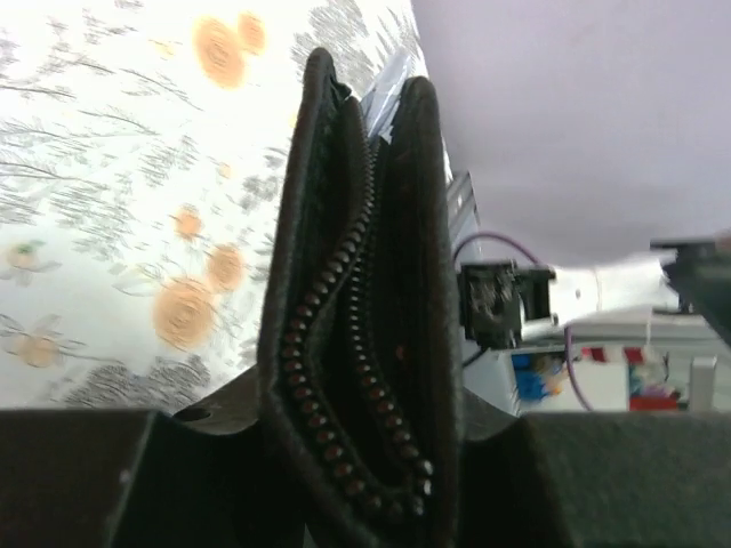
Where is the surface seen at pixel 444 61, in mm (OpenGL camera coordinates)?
(122, 301, -616)

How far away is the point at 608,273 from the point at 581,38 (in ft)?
0.981

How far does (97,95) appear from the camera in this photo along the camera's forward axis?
0.733 ft

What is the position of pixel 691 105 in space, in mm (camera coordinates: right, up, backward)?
(403, 207, -532)

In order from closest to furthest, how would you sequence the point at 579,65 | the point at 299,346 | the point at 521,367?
1. the point at 299,346
2. the point at 579,65
3. the point at 521,367

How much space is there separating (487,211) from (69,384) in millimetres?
655

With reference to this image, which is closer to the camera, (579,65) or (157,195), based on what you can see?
(157,195)

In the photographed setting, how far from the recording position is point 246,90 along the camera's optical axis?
31.1 centimetres

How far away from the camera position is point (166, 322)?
0.825 feet

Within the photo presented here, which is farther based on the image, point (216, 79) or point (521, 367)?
point (521, 367)

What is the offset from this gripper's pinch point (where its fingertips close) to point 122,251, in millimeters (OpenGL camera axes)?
(-120, 32, -83)

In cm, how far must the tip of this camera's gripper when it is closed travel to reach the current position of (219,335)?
16.0

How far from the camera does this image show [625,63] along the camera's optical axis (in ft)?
1.756

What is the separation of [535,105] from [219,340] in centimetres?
53.6

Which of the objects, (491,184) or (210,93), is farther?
(491,184)

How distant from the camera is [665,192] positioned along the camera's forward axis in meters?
0.601

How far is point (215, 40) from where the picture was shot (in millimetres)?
290

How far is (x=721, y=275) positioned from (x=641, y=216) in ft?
1.797

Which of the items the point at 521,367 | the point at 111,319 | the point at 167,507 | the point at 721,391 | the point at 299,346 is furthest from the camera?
the point at 521,367

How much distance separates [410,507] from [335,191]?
0.055 meters

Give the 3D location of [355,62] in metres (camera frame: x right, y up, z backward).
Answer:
(-0.001, 0.213, -0.440)

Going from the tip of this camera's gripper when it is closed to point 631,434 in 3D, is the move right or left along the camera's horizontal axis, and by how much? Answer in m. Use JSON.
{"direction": "right", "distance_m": 0.022}

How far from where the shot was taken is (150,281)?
244 millimetres

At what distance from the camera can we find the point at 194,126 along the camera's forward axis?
10.76 inches

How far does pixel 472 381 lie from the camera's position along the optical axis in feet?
2.294

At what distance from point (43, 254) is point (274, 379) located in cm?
19.1

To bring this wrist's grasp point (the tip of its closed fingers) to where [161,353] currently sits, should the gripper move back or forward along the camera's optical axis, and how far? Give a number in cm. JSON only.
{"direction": "forward", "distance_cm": 9.9}
